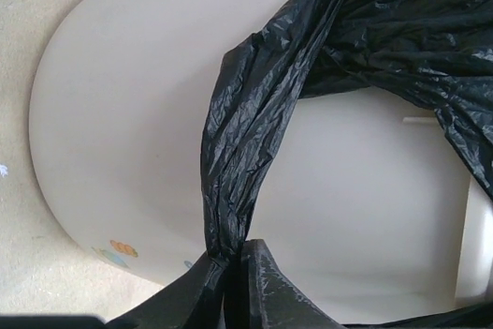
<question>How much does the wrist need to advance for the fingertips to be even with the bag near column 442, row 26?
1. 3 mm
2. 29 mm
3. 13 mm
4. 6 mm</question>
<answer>2. 29 mm</answer>
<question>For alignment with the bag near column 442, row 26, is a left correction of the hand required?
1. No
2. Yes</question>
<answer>1. No</answer>
